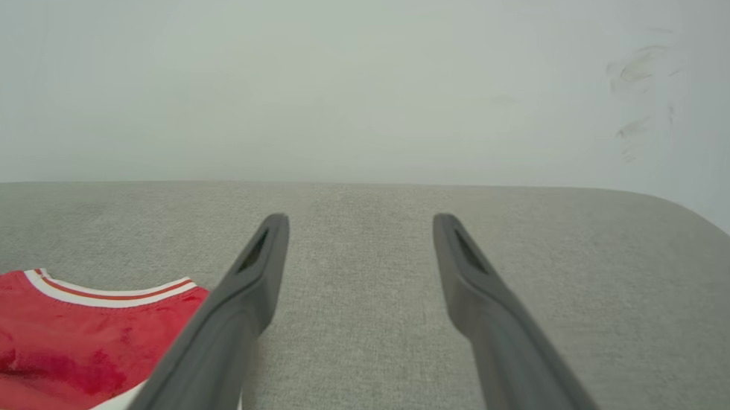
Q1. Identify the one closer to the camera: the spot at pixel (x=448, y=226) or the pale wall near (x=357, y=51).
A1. the spot at pixel (x=448, y=226)

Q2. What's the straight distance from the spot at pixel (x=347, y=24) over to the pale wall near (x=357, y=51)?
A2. 41 mm

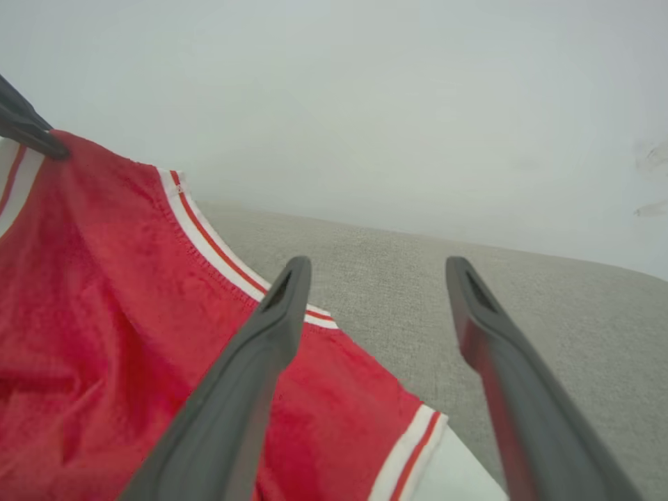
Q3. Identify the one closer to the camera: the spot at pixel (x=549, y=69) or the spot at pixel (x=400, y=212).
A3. the spot at pixel (x=549, y=69)

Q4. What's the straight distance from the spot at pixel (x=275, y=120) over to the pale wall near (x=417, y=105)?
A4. 227 mm

